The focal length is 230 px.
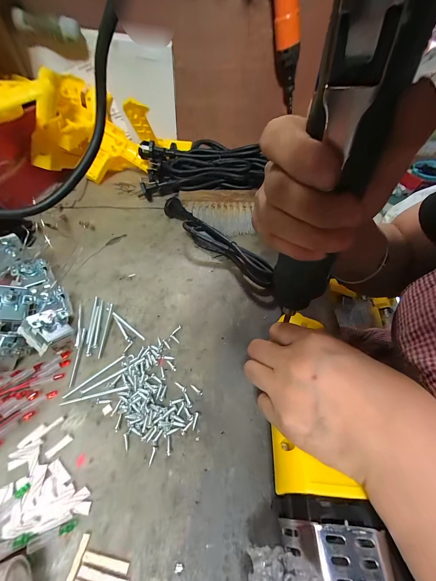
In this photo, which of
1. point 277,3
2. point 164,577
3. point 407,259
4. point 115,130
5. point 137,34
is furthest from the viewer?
point 115,130

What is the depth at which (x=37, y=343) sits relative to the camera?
8.45 inches

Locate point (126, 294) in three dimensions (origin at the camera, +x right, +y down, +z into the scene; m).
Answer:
(-0.118, 0.005, 0.290)

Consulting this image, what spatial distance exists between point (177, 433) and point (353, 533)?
0.130 meters

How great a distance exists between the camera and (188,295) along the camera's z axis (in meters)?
0.290

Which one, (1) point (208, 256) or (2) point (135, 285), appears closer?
(2) point (135, 285)

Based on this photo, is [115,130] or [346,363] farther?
[115,130]

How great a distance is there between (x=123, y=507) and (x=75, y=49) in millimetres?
648

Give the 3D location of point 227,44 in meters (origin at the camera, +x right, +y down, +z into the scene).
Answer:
(0.019, -0.502, 0.463)

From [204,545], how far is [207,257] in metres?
0.289

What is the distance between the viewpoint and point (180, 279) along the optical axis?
30.6cm

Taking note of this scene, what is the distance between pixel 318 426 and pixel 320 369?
3.3 centimetres

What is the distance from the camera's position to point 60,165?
44.6 cm

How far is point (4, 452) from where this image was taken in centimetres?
18.3

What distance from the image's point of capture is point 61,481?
169 mm

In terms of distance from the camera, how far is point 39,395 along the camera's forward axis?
0.206 meters

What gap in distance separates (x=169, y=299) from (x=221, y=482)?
0.189 metres

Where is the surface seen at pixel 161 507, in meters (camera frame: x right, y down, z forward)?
(-0.041, 0.158, 0.163)

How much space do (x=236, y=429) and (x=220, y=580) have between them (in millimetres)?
84

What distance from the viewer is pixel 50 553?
0.486 feet

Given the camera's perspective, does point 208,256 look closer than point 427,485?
No

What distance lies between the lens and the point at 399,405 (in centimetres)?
12.1

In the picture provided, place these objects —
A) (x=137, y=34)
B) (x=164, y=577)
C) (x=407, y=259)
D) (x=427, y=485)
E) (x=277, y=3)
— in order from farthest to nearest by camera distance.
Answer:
(x=277, y=3) > (x=137, y=34) > (x=407, y=259) > (x=164, y=577) > (x=427, y=485)
